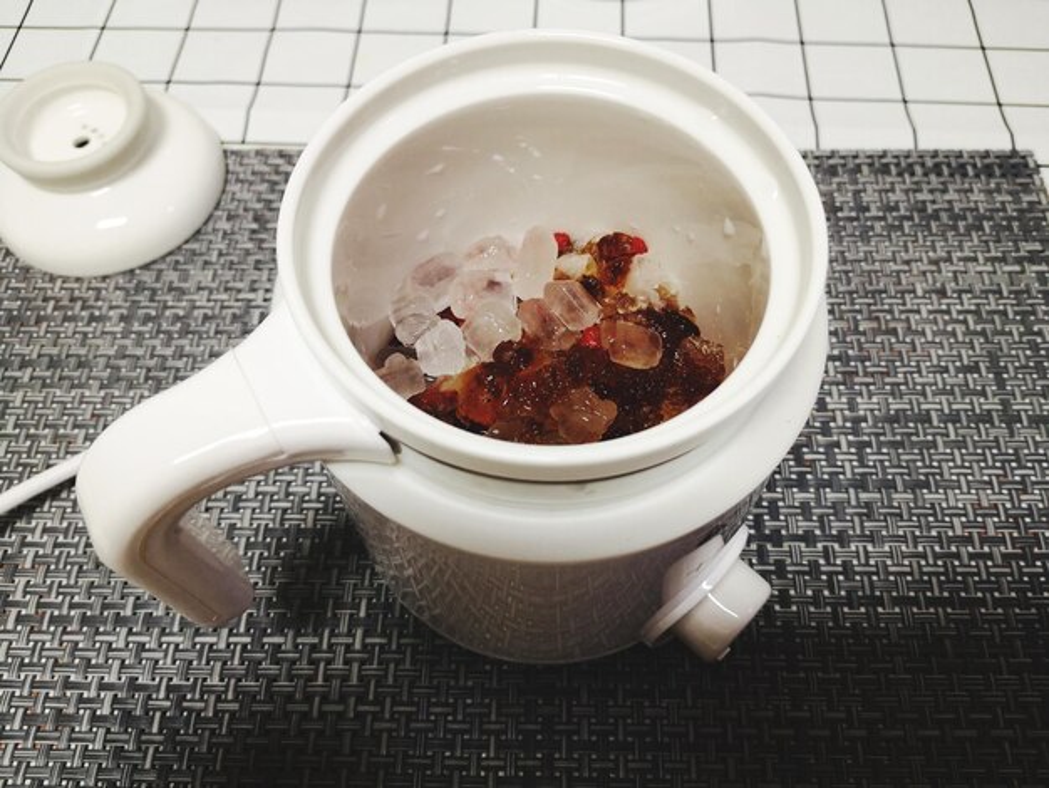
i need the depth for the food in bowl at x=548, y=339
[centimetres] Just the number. 35.3
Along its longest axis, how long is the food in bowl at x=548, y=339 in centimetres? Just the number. 9.1
